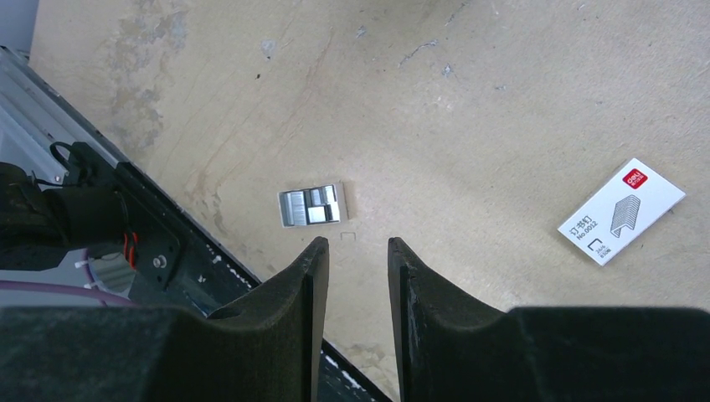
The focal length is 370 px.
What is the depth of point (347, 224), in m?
0.286
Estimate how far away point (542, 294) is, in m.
0.232
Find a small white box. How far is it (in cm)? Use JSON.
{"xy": [637, 196], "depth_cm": 19.1}
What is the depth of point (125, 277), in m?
0.413
